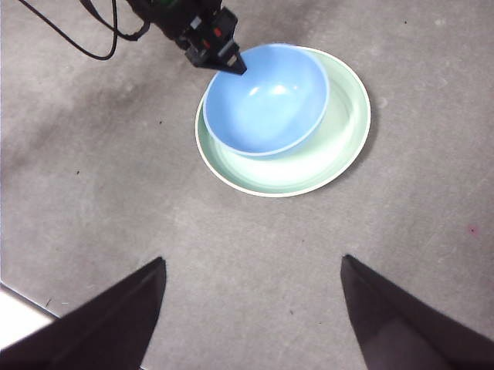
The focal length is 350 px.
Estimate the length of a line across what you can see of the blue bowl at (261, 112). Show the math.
Actual span ≈ 13.9 cm
Opposite edges: (217, 140), (317, 61)
Apparent span = √((317 - 217)² + (140 - 61)²) = 127 px
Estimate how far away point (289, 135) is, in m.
0.407
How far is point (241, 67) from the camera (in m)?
0.397
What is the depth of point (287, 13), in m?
0.490
